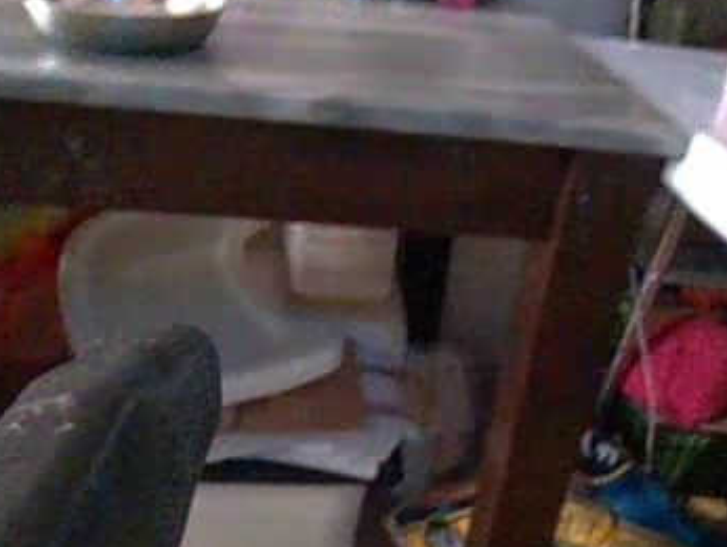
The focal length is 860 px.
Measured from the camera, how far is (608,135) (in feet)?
1.75

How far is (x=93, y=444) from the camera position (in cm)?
7.1

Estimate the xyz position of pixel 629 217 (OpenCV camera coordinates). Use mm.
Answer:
(180, -38, 569)

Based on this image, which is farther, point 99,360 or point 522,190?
point 522,190

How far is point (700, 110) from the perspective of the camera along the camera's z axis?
0.59 metres

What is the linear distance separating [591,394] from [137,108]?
0.38m

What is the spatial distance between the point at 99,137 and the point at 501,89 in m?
0.26

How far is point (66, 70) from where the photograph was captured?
0.51m

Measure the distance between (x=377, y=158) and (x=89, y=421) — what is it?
47.7 cm

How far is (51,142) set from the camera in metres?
0.53

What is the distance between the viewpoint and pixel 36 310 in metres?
1.07

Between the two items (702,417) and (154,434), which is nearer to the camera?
(154,434)

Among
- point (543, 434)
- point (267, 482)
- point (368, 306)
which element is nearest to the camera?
point (543, 434)

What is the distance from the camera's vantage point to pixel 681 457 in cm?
99.5

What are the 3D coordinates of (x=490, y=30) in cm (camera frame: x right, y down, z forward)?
(11.3, -21.2, 75.6)

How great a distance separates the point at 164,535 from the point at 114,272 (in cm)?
105.5

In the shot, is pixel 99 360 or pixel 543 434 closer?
pixel 99 360

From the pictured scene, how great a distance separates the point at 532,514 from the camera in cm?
71.6

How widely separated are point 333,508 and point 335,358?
0.17 m

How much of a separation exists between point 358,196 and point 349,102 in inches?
2.65

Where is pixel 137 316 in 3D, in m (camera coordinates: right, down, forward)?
(-0.262, 0.052, 1.029)

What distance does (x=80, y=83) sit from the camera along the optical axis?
19.48 inches

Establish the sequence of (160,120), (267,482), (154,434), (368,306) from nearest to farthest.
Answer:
(154,434)
(160,120)
(267,482)
(368,306)
